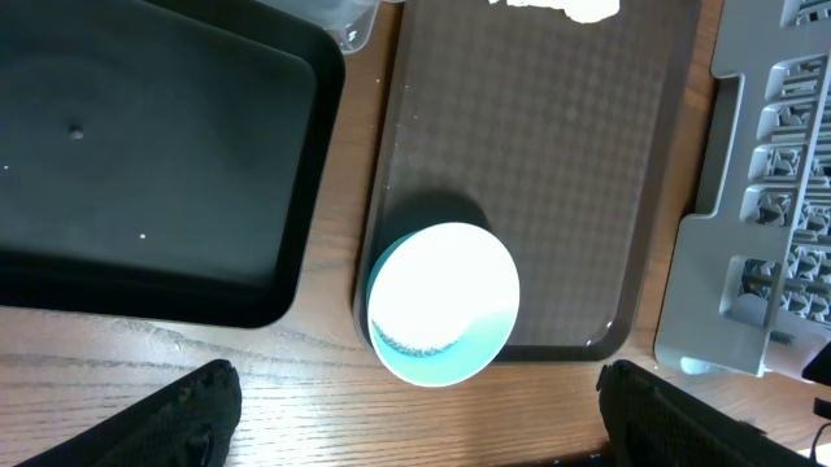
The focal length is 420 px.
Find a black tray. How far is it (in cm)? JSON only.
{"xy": [169, 112], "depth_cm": 25.5}
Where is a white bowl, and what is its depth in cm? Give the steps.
Location: (443, 287)
Opposite edges: (443, 225), (443, 385)
Span in the image = 385 − 225 = 160 px
True span ≈ 12.2 cm
Depth = focal length × true span / span in the image = 420 × 12.2 / 160 = 32.0 cm
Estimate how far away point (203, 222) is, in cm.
27.0
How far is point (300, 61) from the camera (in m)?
0.279
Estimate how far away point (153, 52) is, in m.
0.247
